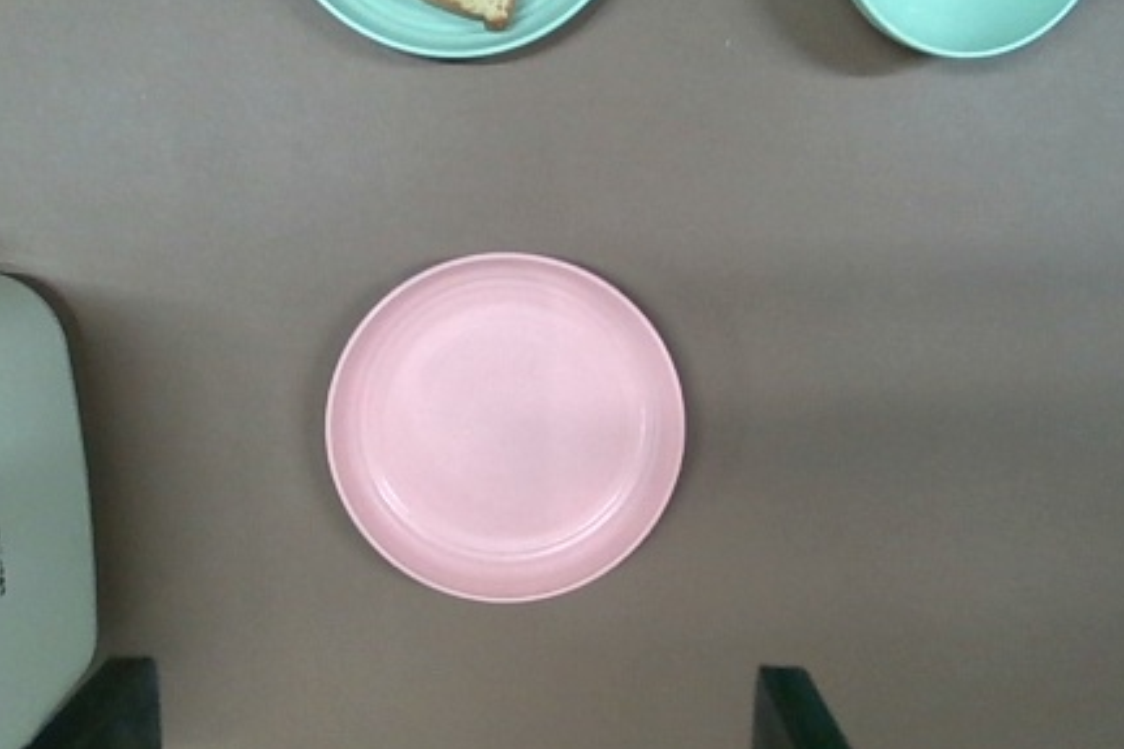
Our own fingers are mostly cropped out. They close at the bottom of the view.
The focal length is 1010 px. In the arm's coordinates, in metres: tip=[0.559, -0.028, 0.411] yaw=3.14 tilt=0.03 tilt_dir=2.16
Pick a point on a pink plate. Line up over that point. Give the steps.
Pink plate: at (506, 394)
Going straight down, the gripper lands at: (492, 366)
Offset right in the picture ≈ 0.007 m
Offset up in the picture ≈ -0.016 m
Picture right, in the arm's axes = (cos(yaw), sin(yaw)) = (cos(3.14), sin(3.14)) = (-1.000, 0.002)
Picture up, in the arm's axes = (-sin(yaw), cos(yaw)) = (-0.002, -1.000)
Move = offset right × picture right + offset up × picture up = 0.007 × (-1.000, 0.002) + (-0.016) × (-0.002, -1.000) = (-0.007, 0.016) m
Target = tip + move = (0.559, -0.028) + (-0.007, 0.016) = (0.552, -0.012) m
Length of the move = √((-0.007)² + 0.016²) = 0.017 m
Lined up to begin with (within 0.02 m)? 0.017 < 0.02, so yes
